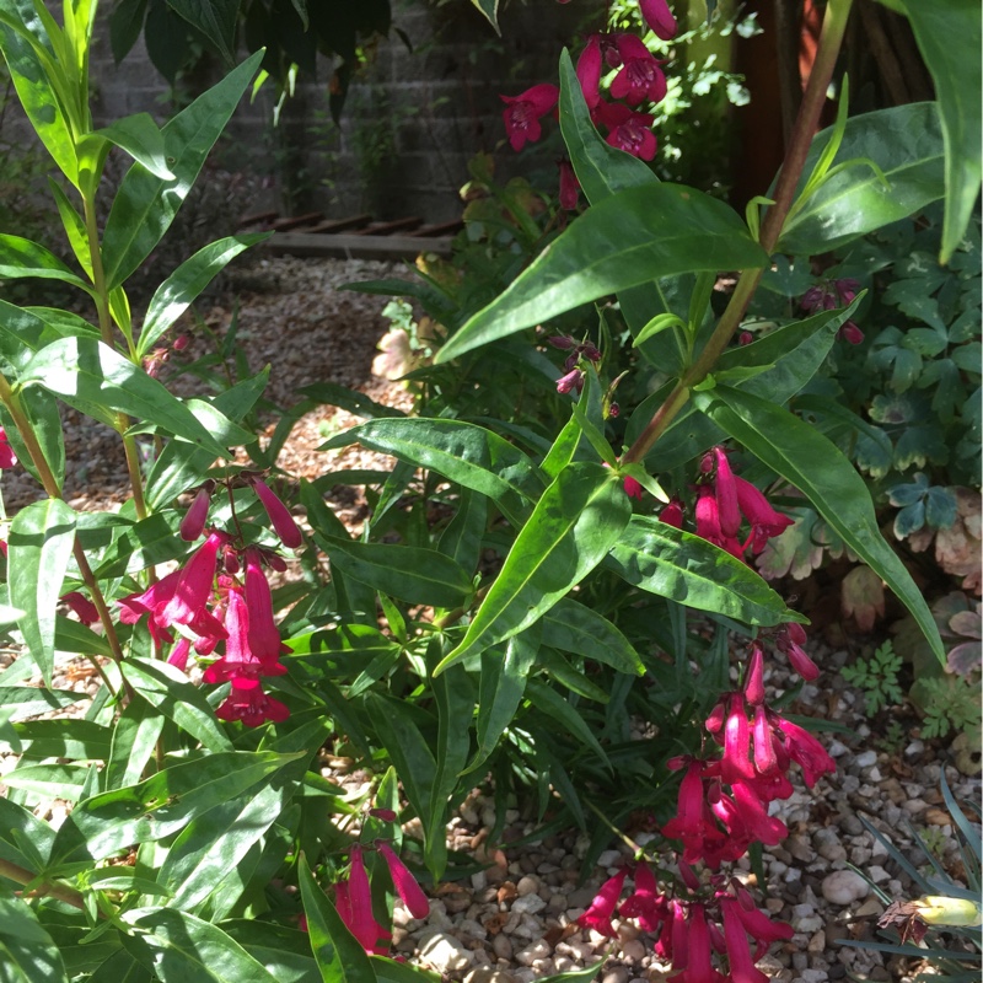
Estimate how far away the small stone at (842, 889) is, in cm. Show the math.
Endpoints: (821, 888), (869, 888)
Actual span ≈ 2.5 cm
Apparent span = 869 − 821 = 48 px
Focal length ≈ 1280 px
Distance from the camera = focal length × actual span / apparent span = 1280 × 2.5 / 48 = 66.7 cm
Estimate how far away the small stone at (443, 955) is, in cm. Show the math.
Endpoints: (418, 954), (474, 954)
Actual span ≈ 2.6 cm
Apparent span = 474 − 418 = 56 px
Distance from the camera = focal length × actual span / apparent span = 1280 × 2.6 / 56 = 59.4 cm
